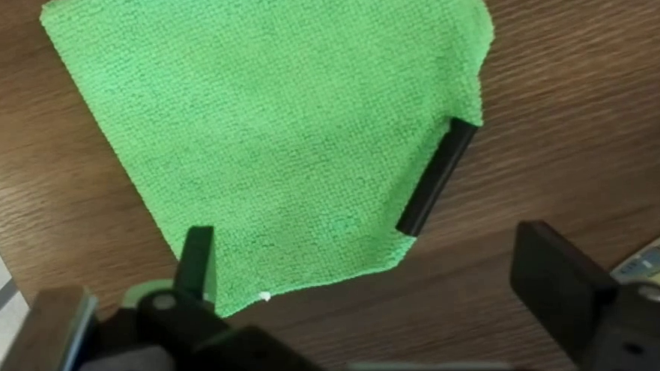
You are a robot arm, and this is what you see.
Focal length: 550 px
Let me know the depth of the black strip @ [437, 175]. about 236 millimetres
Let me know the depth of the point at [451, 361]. about 282 millimetres
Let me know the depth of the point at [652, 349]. about 97 millimetres
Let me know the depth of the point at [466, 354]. about 280 millimetres
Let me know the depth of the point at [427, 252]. about 261 millimetres
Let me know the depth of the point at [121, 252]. about 254 millimetres
